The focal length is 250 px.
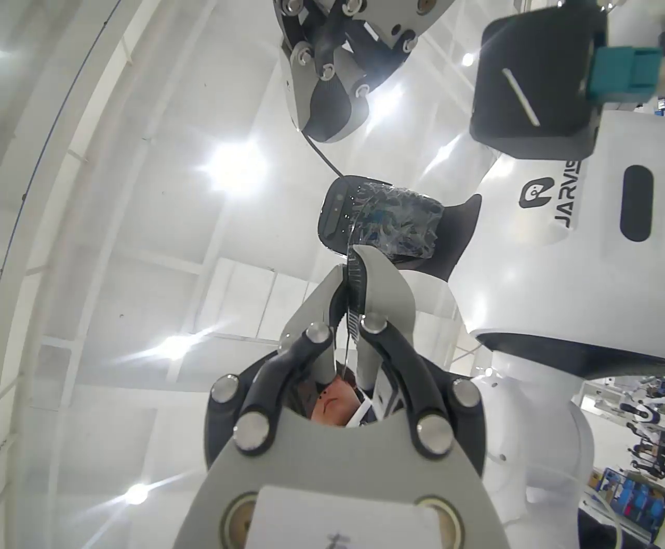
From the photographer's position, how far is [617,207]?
204 mm

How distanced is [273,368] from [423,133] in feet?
18.04

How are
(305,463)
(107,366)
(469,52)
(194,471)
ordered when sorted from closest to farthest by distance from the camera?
1. (305,463)
2. (107,366)
3. (194,471)
4. (469,52)

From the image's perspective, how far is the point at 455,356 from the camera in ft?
16.95

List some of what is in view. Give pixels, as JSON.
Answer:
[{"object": "tie", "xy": [330, 164]}]

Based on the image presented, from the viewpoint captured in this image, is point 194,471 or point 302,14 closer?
point 302,14

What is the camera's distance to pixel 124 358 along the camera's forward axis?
140.46 inches

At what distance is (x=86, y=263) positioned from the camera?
10.899 feet

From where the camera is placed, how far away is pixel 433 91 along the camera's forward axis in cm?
464.6

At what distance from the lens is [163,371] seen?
3.80 meters

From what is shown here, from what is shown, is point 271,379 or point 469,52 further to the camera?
point 469,52

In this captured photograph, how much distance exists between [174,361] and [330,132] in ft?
16.05

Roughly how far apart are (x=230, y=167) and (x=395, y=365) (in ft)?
14.19

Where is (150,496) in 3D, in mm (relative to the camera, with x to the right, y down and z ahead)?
(-3420, 4031, 3783)

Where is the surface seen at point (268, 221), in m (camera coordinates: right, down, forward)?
(-1.228, -0.690, 3.987)

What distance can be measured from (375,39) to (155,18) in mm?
5493

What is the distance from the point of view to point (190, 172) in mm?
3560

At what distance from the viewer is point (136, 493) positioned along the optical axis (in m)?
3.63
